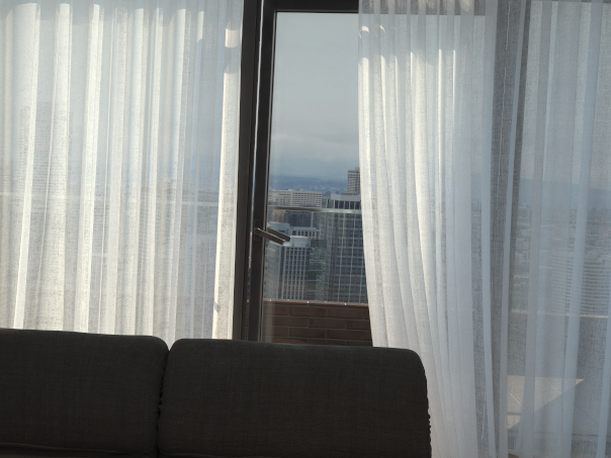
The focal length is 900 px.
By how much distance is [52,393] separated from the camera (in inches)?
83.5

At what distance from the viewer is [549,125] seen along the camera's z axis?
12.5 feet

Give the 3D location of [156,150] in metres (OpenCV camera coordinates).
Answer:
(-0.62, -0.33, 3.68)

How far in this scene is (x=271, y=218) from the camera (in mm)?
4208

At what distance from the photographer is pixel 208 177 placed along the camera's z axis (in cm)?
371

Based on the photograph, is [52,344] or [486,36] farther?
[486,36]

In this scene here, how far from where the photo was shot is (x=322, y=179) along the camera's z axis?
4.16m

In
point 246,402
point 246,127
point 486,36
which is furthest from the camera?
point 246,127

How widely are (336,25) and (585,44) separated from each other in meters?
1.09

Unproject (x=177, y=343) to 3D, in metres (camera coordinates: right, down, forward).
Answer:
(-0.33, 0.29, 2.27)

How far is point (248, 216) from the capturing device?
3.98m

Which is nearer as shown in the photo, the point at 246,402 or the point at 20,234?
the point at 246,402

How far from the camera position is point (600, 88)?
150 inches

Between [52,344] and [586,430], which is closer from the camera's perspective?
[52,344]

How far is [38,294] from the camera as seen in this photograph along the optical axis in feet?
12.5

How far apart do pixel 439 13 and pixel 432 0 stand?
139mm

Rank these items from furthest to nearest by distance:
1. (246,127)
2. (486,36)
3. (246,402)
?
1. (246,127)
2. (486,36)
3. (246,402)

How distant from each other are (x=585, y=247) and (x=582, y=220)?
114mm

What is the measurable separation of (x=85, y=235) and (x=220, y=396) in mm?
1893

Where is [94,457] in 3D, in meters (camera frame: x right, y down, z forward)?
(-0.50, 0.54, 2.12)

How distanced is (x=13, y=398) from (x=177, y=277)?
1646 mm

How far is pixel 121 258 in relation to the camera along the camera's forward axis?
380 cm

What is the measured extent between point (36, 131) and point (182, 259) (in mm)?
806
